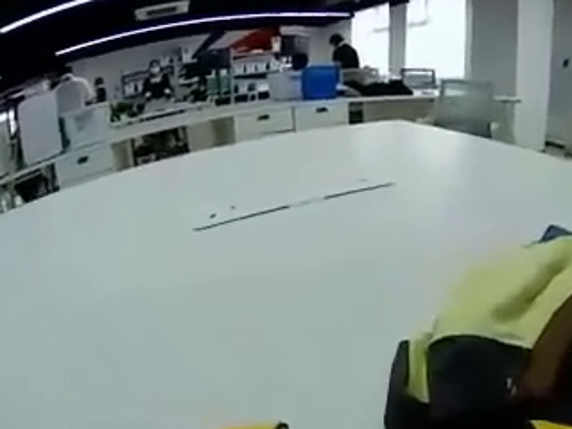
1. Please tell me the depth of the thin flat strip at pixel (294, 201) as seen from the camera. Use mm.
I'd estimate 505 mm.
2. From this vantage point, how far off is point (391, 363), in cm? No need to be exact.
Point (391, 363) sits about 21 cm away.
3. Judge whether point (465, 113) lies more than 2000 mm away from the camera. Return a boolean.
true
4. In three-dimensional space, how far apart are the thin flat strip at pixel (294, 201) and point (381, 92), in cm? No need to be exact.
That's roughly 251 cm.
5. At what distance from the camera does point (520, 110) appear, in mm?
Estimated at 3595 mm.
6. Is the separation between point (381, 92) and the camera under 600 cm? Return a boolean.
true
